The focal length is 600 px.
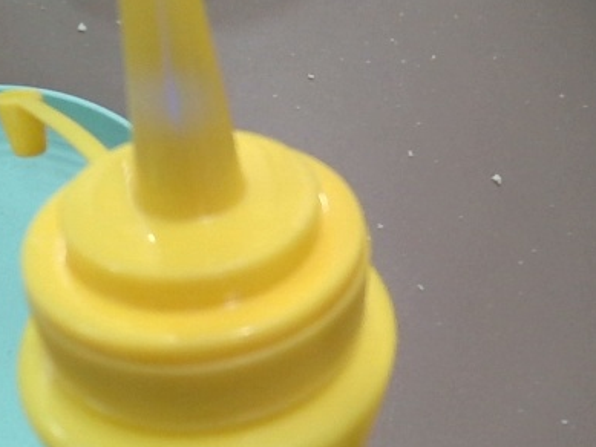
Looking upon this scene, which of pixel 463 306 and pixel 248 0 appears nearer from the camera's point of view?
pixel 463 306

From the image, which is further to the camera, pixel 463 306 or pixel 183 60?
pixel 463 306

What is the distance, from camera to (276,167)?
75 mm

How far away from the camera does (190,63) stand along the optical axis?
2.79 inches

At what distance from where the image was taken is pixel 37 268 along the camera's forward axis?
2.57 inches

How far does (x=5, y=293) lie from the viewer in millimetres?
253

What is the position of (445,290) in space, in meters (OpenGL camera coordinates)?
(0.069, -0.031, -0.276)

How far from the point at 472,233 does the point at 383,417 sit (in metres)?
0.103

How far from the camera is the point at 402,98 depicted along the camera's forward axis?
0.328m

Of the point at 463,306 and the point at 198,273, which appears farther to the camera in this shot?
the point at 463,306

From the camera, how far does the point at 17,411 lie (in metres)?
0.229

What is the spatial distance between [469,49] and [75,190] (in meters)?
0.318

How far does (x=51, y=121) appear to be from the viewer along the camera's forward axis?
0.259 metres

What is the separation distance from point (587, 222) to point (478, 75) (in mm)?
102

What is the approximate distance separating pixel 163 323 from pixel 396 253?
0.230 m

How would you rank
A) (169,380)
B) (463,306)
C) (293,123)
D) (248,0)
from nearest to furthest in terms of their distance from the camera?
(169,380) → (463,306) → (293,123) → (248,0)

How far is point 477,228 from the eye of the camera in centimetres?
29.4

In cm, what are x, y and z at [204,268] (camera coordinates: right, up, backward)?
(-1.0, -0.5, -6.3)

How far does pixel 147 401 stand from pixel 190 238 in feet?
0.061

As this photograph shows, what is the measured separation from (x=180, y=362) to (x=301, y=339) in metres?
0.014

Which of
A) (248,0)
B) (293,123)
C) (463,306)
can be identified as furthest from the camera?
(248,0)

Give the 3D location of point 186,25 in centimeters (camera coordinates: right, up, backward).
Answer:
(-1.3, 2.4, -7.4)

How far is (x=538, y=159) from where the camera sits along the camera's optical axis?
1.037 ft
